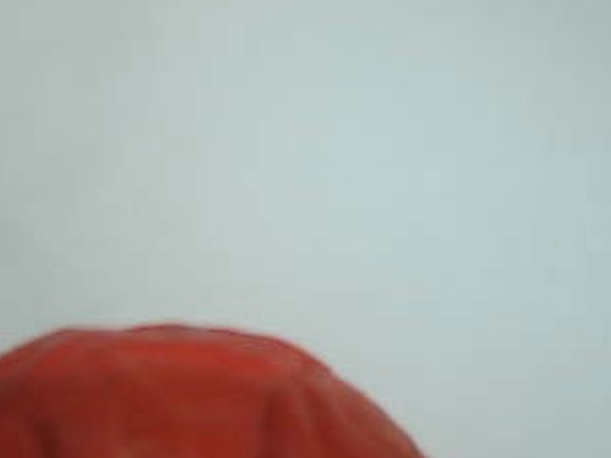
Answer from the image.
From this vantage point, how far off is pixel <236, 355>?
16.6cm

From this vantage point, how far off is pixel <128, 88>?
19.6cm

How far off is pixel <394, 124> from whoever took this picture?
19.2cm

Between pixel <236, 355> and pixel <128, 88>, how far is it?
6.6cm

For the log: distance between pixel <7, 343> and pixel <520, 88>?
11.6cm

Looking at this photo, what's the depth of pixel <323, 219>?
18.3cm

